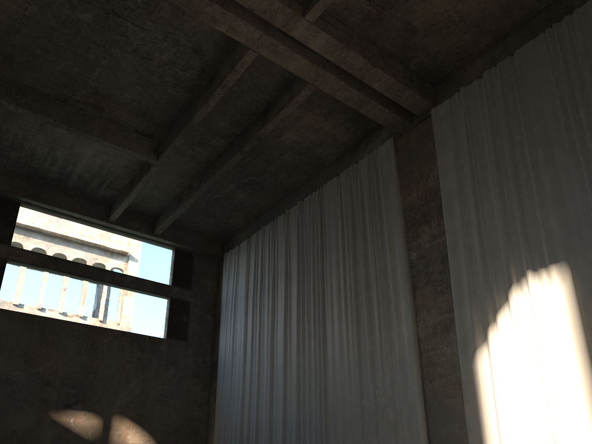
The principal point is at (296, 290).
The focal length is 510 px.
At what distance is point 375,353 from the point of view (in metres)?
10.5

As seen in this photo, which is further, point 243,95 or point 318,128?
point 318,128

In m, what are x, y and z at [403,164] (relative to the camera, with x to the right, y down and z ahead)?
(2.40, -2.80, 11.29)

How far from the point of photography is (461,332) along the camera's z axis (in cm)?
886

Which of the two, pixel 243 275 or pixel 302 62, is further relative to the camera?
pixel 243 275

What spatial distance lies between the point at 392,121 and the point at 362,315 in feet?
14.3

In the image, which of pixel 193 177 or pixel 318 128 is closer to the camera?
pixel 318 128

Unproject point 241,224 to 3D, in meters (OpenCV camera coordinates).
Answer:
(-1.77, -2.17, 16.67)

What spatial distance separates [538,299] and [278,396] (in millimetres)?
6989

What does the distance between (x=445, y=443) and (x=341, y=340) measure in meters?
3.37

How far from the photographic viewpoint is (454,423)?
8.76m

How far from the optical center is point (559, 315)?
7.54 meters

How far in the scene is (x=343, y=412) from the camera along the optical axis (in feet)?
35.3

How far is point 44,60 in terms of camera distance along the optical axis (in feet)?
34.1

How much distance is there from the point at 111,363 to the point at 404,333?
28.9 ft

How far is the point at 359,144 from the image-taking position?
12.8 metres

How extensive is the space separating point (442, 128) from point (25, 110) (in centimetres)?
885

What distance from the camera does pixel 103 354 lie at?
1444 centimetres

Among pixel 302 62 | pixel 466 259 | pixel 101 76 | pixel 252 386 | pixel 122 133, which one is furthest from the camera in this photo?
pixel 252 386

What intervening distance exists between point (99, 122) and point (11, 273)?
105 feet

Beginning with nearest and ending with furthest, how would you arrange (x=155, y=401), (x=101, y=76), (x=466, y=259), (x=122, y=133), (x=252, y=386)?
1. (x=466, y=259)
2. (x=101, y=76)
3. (x=122, y=133)
4. (x=252, y=386)
5. (x=155, y=401)

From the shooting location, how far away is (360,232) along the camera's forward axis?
11651mm

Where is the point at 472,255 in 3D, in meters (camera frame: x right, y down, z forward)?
(3.16, -0.64, 9.13)
